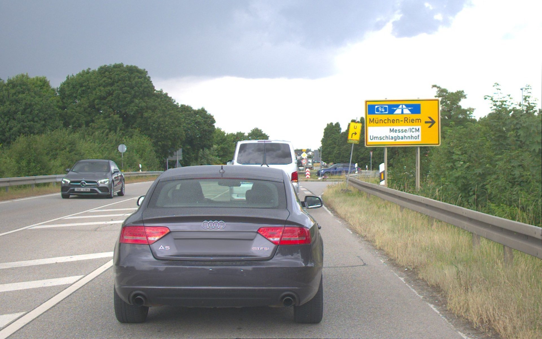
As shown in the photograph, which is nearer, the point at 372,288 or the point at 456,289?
the point at 456,289

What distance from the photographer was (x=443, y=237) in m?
14.6

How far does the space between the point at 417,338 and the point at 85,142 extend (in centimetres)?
5170

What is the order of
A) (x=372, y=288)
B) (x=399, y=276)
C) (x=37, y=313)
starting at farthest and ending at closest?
(x=399, y=276) → (x=372, y=288) → (x=37, y=313)

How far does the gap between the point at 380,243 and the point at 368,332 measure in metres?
8.24

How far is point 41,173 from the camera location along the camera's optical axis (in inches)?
1867

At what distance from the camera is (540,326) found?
25.0 feet

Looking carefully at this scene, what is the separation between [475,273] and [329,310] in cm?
168

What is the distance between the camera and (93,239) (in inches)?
682

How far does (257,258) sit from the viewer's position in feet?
24.8

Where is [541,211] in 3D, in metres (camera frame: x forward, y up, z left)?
(17.52, -0.82, -4.94)

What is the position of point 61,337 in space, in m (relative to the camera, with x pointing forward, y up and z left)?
(8.05, -1.42, 1.73)

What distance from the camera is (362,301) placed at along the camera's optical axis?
10.1 meters

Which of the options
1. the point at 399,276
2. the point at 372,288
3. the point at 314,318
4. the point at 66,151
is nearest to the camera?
the point at 314,318

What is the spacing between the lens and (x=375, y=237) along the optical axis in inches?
674

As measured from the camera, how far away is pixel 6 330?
327 inches

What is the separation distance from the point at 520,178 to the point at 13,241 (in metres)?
10.1

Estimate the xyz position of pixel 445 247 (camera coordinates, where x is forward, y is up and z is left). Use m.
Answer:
(13.35, -1.11, -2.44)

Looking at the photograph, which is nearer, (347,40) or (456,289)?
(456,289)

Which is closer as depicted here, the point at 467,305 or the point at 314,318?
the point at 314,318

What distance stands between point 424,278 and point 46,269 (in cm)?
495

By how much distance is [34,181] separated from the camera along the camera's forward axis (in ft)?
126

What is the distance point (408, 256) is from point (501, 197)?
5.13m
